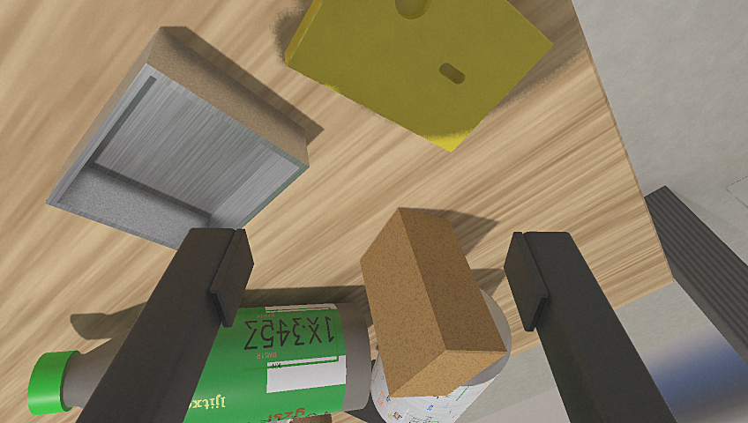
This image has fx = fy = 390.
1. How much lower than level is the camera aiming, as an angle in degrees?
about 42 degrees
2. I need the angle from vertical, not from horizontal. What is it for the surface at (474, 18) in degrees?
about 90 degrees
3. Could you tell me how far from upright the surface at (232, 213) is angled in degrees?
about 0 degrees
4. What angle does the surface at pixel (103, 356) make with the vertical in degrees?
about 5 degrees
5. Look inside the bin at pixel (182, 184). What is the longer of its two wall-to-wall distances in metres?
about 0.063 meters
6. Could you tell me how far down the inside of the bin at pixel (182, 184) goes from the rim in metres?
about 0.022 meters
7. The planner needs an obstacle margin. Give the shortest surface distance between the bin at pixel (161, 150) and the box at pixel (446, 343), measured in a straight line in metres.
about 0.070 meters
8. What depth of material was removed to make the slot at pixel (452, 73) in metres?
about 0.004 meters
